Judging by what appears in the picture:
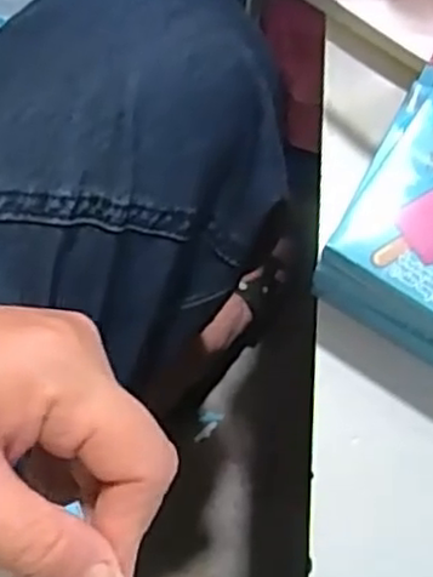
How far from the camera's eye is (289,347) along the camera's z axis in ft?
2.654

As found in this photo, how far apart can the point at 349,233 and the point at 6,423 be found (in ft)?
0.552

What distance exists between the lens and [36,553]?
0.214 metres

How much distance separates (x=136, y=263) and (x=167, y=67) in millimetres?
90

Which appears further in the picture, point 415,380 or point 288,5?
point 288,5

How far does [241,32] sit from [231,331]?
16.08 inches

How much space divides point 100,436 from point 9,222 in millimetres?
155

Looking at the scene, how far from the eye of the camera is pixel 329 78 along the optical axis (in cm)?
42.1

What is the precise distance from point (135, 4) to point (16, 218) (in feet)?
0.340

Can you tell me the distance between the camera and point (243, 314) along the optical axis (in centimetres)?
75.2

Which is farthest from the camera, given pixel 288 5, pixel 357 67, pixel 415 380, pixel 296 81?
pixel 296 81

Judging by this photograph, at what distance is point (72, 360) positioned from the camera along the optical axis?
0.222m

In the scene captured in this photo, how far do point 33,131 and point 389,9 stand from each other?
0.658 feet

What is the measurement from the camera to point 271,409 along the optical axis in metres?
0.798

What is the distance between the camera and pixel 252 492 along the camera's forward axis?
778 mm

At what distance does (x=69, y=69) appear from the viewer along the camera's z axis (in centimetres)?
34.4

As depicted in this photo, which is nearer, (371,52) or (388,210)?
(388,210)

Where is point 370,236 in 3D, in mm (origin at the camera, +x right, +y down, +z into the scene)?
(63, -21, 328)

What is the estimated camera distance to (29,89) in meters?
0.349

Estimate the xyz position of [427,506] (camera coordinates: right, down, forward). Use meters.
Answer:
(0.096, 0.099, 0.360)

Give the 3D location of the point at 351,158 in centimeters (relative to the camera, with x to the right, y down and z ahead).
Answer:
(6.7, -6.5, 40.2)

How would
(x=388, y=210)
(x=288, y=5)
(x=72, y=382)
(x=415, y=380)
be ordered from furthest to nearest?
1. (x=288, y=5)
2. (x=415, y=380)
3. (x=388, y=210)
4. (x=72, y=382)
